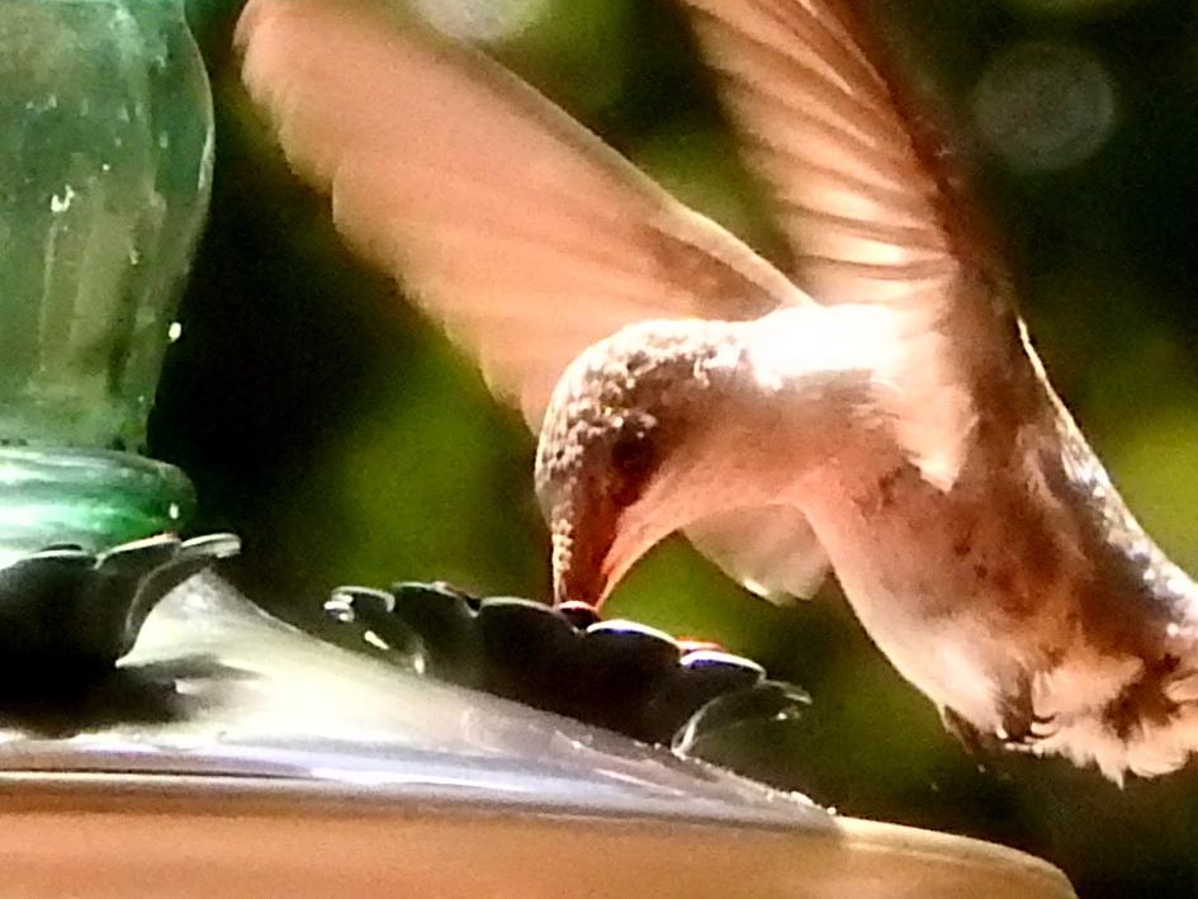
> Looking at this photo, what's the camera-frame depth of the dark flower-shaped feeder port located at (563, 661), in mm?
About 320 millimetres.
